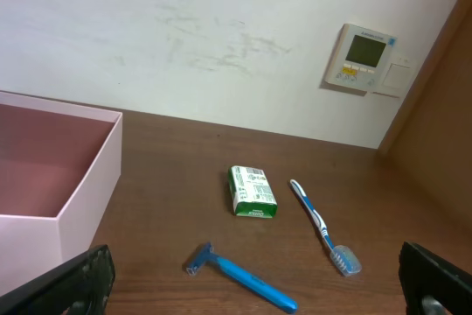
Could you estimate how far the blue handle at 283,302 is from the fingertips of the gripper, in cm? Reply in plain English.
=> My estimate: 21.3 cm.
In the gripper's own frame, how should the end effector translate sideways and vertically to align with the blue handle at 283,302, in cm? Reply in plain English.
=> Move 3.3 cm right and 17.2 cm down.
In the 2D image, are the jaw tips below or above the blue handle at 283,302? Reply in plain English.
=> The jaw tips appear above the blue handle at 283,302 in the 2D image.
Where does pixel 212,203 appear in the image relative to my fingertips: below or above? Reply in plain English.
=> Pixel 212,203 appears above the fingertips in the image.
